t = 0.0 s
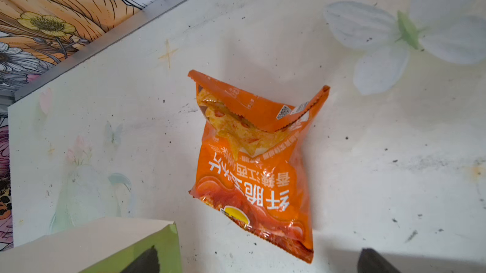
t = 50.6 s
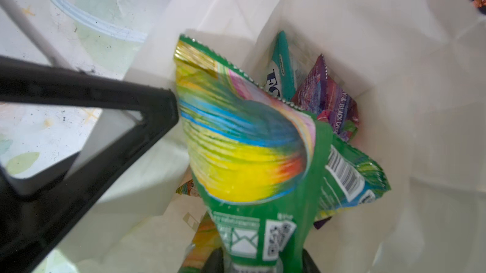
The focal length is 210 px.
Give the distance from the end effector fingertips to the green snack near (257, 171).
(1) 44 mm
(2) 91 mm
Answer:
(1) 44 mm
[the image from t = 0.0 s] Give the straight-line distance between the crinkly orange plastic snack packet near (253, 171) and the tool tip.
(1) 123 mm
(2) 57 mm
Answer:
(2) 57 mm
